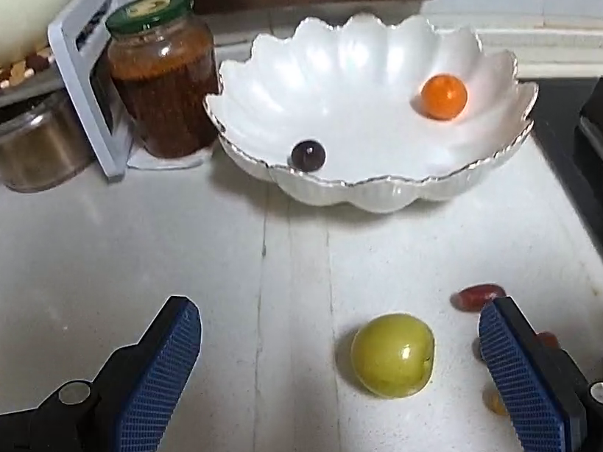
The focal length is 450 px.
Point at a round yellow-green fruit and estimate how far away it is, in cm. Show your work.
Location: (391, 352)
Opposite edges: (350, 355), (434, 355)
Apparent span = 434 - 350 = 84 px
Real span ≈ 4.5 cm
Depth = focal length × real span / apparent span = 450 × 4.5 / 84 = 24.1 cm
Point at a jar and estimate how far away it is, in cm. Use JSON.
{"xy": [162, 67], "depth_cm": 35.2}
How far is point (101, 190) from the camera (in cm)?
39.8
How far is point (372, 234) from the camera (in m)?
0.339
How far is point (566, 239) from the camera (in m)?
0.320
